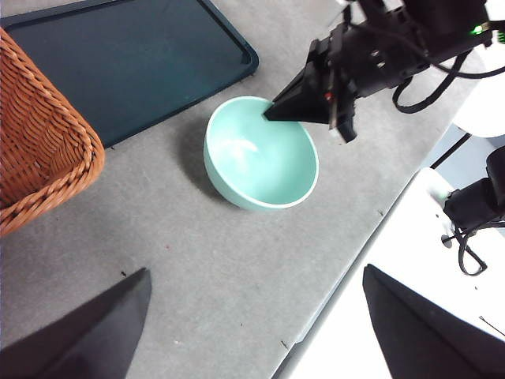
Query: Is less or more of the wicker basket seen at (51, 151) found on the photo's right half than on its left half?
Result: Less
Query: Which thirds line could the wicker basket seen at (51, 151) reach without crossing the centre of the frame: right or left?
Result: Left
